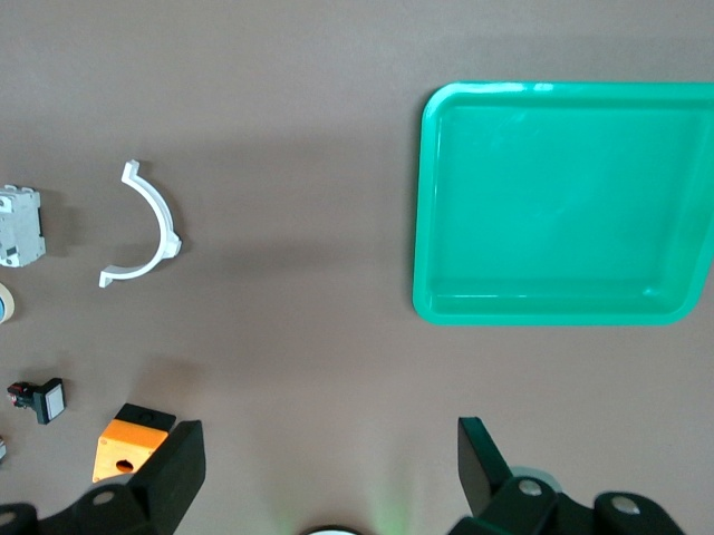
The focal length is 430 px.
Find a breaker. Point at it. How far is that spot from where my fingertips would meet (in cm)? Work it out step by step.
Where the fingertips would meet: pixel (331, 426), depth ≈ 16.4 cm
Breaker: pixel (20, 226), depth ≈ 45.5 cm
Forward = object depth − fingertip depth = 45.5 − 16.4 = 29.1 cm
Right of the fingertips ≈ -35.0 cm
Down from the fingertips ≈ -10.5 cm
Total distance = √(forward² + right² + down²) = √(29.1² + (-35.0)² + (-10.5)²) = 46.7 cm
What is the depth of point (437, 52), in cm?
42.5
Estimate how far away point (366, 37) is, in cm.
42.0
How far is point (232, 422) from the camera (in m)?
0.594
